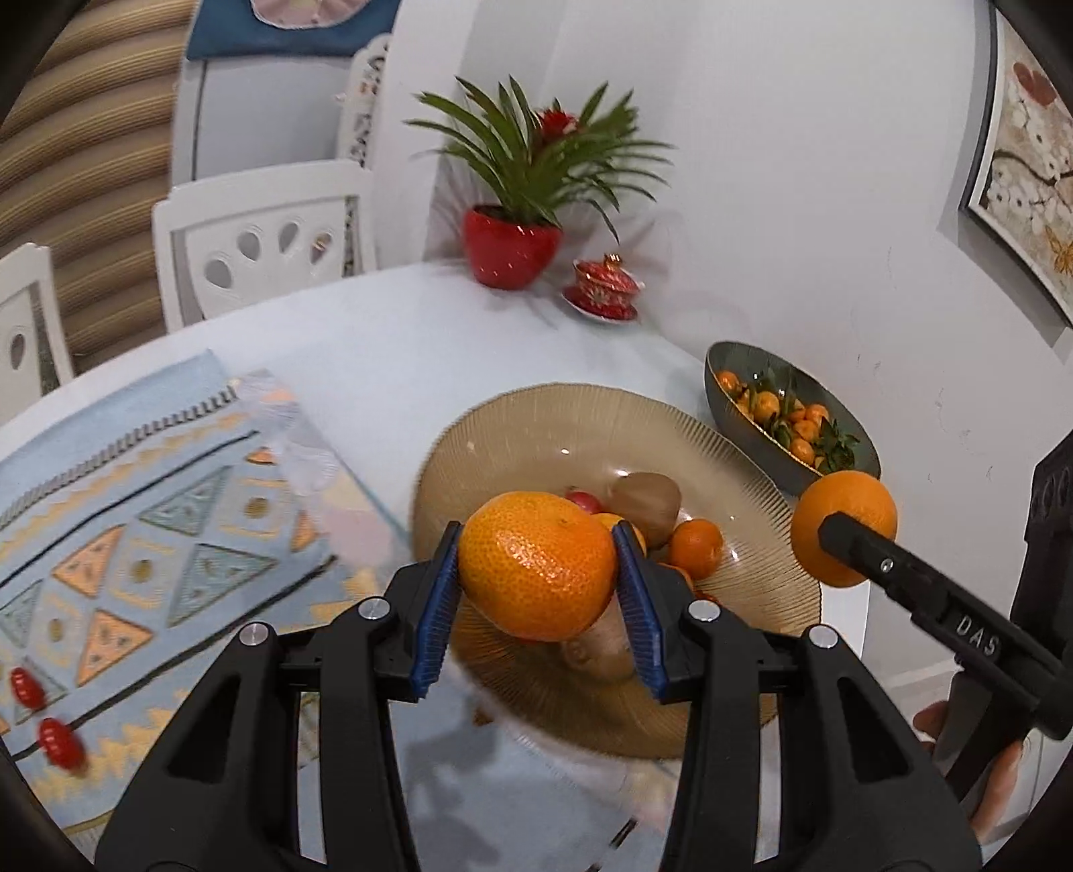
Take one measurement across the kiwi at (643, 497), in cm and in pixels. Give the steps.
Actual span ~ 5.3 cm
Opposite edges: (622, 477), (675, 527)
Span in pixels = sqrt((675 - 622)**2 + (527 - 477)**2) = 73 px
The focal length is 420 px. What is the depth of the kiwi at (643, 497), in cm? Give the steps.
Depth = focal length * actual span / span in pixels = 420 * 5.3 / 73 = 30.5 cm
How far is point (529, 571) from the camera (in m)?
0.093
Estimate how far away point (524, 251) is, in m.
0.554
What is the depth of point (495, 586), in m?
0.094
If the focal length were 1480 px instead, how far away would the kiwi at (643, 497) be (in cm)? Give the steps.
Depth = focal length * actual span / span in pixels = 1480 * 5.3 / 73 = 107.5 cm
